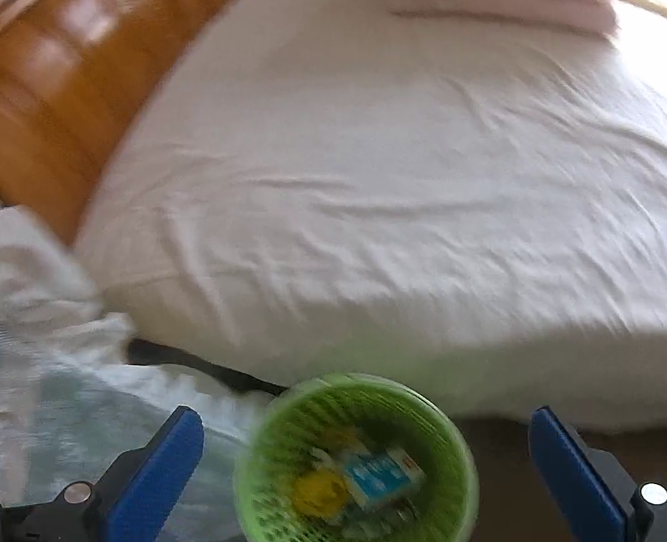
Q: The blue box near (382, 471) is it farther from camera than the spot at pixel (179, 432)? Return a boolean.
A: True
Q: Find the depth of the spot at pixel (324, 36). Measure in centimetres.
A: 87.5 centimetres.
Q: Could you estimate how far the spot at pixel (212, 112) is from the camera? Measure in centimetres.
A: 78.9 centimetres.
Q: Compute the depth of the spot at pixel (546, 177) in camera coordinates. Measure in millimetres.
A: 563 millimetres.
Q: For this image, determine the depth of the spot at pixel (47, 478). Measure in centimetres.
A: 25.5 centimetres.
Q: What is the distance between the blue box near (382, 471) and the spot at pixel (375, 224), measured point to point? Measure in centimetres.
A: 36.1 centimetres.
